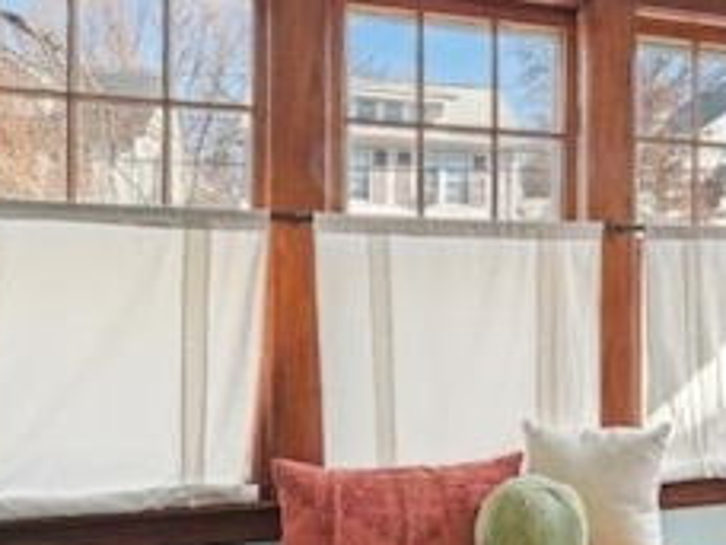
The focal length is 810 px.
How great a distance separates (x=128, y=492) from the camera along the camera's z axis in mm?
2291

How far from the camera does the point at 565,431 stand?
7.29 feet

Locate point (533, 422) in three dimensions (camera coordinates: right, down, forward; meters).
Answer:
(0.51, 0.44, 2.30)

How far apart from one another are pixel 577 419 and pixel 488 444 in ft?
0.93

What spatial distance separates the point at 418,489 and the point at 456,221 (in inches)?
30.3

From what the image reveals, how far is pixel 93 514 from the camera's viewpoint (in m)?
2.29

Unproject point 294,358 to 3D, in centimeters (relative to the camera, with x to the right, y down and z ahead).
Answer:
(-16, 25, 238)

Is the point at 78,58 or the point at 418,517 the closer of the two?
the point at 418,517

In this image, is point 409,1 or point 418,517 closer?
point 418,517

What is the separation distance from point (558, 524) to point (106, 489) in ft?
3.84

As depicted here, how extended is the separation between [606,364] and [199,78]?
1443mm

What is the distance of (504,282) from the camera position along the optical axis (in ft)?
7.81

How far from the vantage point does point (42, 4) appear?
2501mm

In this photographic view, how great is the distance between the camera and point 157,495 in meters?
2.29

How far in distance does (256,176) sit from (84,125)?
450 millimetres

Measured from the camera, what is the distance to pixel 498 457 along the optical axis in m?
2.31

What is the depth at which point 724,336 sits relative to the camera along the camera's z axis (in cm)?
243

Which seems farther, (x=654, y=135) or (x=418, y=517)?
(x=654, y=135)

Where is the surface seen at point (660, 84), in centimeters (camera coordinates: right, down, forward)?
(101, -63, 260)

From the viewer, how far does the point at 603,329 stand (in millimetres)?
2434

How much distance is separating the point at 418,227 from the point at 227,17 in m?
0.80
